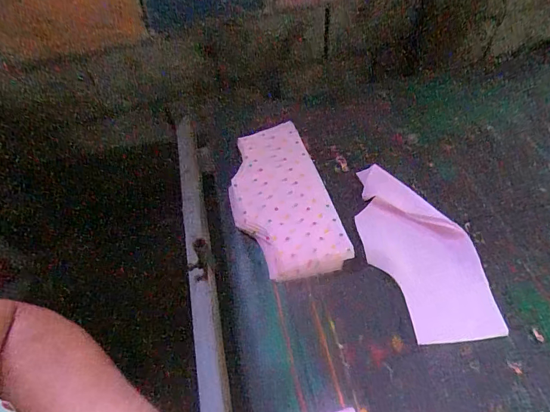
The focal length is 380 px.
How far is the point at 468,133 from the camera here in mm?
725

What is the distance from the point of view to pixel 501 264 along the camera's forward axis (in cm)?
56.8

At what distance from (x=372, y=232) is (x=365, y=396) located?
23.7cm

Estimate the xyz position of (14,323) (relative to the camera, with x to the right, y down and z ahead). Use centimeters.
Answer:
(-22.6, 10.2, 34.0)

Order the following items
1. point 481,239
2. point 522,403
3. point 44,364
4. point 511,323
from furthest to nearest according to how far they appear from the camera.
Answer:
1. point 481,239
2. point 511,323
3. point 522,403
4. point 44,364

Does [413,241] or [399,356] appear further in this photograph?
[413,241]

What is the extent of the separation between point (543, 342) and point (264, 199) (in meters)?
0.430

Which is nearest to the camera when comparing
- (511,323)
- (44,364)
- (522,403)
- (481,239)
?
(44,364)

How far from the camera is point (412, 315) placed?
1.694 ft

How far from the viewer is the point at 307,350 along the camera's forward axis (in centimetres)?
50.9

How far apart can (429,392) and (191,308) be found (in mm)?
343

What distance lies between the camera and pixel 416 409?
1.475ft

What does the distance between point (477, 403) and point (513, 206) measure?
32.8cm

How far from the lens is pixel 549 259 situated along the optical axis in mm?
563

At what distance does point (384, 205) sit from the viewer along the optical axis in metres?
0.621

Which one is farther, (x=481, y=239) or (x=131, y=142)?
(x=481, y=239)

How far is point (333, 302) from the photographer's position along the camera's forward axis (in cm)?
53.1

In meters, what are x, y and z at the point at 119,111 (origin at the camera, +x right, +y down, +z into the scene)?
(-0.191, -0.117, 0.478)

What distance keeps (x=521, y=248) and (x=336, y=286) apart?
300mm

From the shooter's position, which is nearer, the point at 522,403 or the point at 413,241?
the point at 522,403

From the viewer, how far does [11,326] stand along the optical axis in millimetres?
335

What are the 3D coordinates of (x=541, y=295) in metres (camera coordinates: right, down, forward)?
(0.378, 0.126, 0.532)

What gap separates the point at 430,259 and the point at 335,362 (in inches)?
8.09
